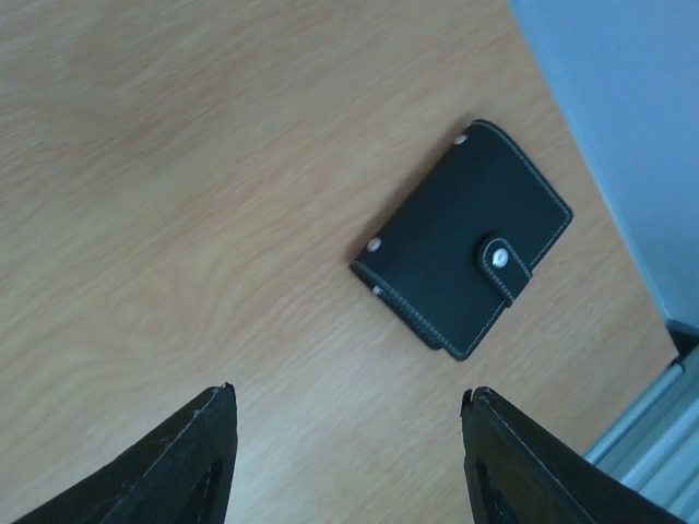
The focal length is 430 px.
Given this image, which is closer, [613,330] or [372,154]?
[372,154]

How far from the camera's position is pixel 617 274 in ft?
0.900

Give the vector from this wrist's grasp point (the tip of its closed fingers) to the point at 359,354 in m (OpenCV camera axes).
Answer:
(0.006, 0.016, 0.128)

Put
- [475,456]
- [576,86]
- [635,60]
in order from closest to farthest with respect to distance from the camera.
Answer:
1. [475,456]
2. [635,60]
3. [576,86]

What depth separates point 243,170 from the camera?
20.0 centimetres

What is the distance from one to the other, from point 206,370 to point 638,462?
0.952 ft

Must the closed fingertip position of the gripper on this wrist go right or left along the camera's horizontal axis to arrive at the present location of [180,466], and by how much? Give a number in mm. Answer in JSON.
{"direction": "left", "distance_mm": 28}

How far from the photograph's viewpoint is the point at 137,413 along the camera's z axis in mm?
192

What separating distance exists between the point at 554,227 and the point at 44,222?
245mm

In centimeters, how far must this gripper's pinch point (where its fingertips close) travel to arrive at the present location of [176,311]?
12.7

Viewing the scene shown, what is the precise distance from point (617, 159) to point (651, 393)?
16.7 cm

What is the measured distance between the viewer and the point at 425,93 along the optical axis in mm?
226

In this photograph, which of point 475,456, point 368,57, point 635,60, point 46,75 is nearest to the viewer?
point 475,456

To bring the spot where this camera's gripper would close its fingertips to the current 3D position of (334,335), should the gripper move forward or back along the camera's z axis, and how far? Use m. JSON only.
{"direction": "forward", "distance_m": 0.123}

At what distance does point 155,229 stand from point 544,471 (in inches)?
6.99

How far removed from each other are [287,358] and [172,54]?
0.150 metres

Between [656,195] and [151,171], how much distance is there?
0.298m

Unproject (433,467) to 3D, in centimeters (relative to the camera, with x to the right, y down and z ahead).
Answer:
(4.9, 11.8, 24.0)

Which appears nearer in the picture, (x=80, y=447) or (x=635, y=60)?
(x=80, y=447)

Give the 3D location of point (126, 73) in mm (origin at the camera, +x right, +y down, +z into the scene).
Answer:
(-95, -80, 184)

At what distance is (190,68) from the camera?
191mm

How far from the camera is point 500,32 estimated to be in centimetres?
23.8

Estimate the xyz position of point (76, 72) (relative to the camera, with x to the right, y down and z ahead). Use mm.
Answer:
(-113, -78, 178)

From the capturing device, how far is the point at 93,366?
186 mm

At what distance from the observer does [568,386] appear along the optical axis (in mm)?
267

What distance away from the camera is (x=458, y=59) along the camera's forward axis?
0.758 ft

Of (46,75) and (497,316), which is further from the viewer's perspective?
(497,316)
